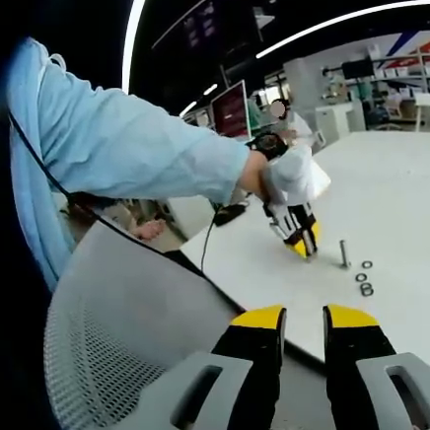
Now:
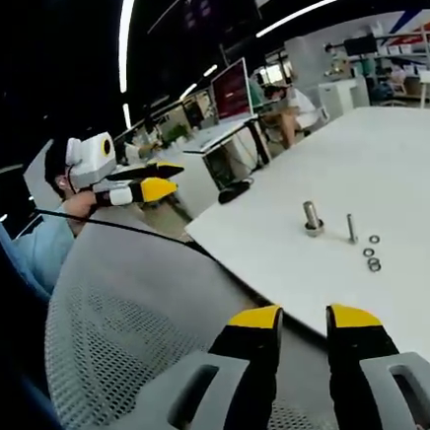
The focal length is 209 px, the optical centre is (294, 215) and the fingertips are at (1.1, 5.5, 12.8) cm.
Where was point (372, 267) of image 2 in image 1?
[365, 292]
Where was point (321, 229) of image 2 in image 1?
[314, 254]
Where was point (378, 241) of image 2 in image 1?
[370, 266]
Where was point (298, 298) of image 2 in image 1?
[295, 324]
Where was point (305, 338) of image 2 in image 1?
[303, 363]
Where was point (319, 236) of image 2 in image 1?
[312, 261]
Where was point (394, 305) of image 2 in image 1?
[386, 328]
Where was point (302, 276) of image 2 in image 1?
[296, 301]
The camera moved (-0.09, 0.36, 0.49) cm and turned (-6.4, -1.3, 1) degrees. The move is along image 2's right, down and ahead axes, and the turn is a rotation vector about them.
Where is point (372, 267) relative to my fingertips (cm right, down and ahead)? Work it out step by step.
Match in image 1: (365, 292)
Lens distortion: too large to triangulate
Estimated depth ≈ 29.8 cm
Right of the camera ≈ 12.1 cm
Down from the camera ≈ 8.1 cm
Offset = (right, down, depth) - fingertips = (12.1, 8.1, 29.8) - (1.1, 5.5, 12.8) = (11.0, 2.6, 17.0) cm
Between the fingers? no
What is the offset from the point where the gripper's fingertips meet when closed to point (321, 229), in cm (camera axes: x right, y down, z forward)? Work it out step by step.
Match in image 1: (314, 254)
Lens distortion: small
Without the rotation = (314, 254) rotated by (6.4, 1.3, -1) degrees = (319, 230)
Shift in x = 319 - 321 = -2 px, too small to triangulate
Estimated depth ≈ 39.1 cm
Right of the camera = (x - centre x) × depth / focal length = (321 - 294) × 39.1 / 209 = 5.1 cm
Down from the camera = (y - centre y) × depth / focal length = (229 - 215) × 39.1 / 209 = 2.6 cm
Offset = (right, down, depth) - fingertips = (5.1, 2.6, 39.1) - (1.1, 5.5, 12.8) = (4.0, -2.9, 26.3) cm
Between the fingers? no
